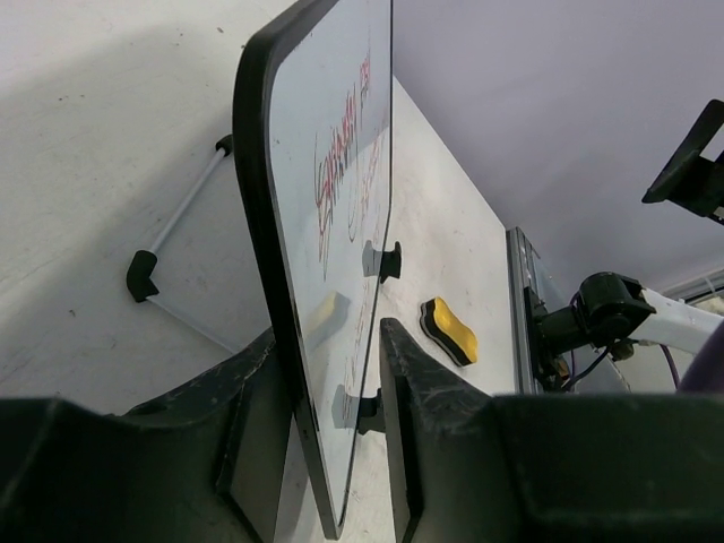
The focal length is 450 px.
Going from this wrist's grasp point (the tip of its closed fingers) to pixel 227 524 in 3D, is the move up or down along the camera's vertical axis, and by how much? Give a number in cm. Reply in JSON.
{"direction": "down", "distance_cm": 2.0}

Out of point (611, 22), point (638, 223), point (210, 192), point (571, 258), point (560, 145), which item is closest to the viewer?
point (210, 192)

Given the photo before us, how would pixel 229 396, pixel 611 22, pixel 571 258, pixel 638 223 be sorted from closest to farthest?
pixel 229 396
pixel 611 22
pixel 638 223
pixel 571 258

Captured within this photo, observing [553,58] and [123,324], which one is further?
[553,58]

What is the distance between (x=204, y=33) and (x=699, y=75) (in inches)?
29.21

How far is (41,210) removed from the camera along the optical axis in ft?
0.636

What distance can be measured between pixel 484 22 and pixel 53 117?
27.00 inches

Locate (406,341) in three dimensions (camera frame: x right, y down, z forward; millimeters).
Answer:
(14, 17, 118)

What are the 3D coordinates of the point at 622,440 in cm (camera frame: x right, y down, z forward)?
(2.0, 1.2, 3.2)

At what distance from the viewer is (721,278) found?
0.843 metres

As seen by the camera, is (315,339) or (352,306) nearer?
(315,339)

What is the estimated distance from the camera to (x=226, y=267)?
0.863 feet

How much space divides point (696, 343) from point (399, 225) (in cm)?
47.2

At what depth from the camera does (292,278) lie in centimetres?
10.4

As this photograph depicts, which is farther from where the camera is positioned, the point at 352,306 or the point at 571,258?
the point at 571,258

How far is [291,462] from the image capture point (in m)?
0.101

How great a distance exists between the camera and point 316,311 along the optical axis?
0.130 metres

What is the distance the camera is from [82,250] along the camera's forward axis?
200 millimetres

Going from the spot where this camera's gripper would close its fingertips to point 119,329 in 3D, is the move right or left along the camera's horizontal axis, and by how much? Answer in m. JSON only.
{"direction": "left", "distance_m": 0.099}

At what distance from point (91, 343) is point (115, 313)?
18 millimetres

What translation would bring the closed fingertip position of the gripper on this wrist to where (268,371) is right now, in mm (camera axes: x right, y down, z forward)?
(-13, 4, -54)

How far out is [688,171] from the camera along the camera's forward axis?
44.6cm

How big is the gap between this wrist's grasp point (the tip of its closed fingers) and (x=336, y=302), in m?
0.016

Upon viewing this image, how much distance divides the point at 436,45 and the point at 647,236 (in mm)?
540

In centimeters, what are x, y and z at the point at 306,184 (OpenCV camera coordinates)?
(-1.2, -2.3, 11.2)

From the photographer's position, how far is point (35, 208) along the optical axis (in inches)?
7.58

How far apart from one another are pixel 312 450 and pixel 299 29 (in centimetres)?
12.0
